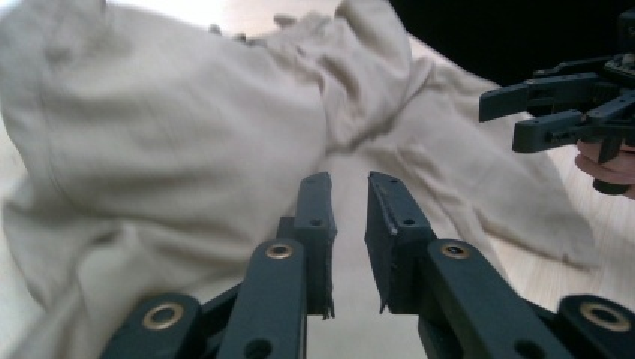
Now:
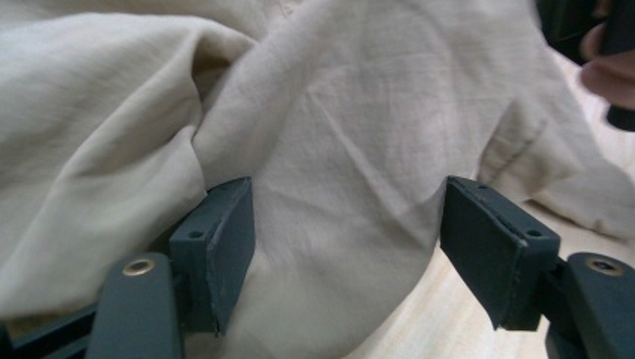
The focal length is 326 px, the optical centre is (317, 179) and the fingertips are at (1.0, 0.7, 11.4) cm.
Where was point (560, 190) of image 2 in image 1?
[535, 231]
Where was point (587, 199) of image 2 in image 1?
[556, 237]
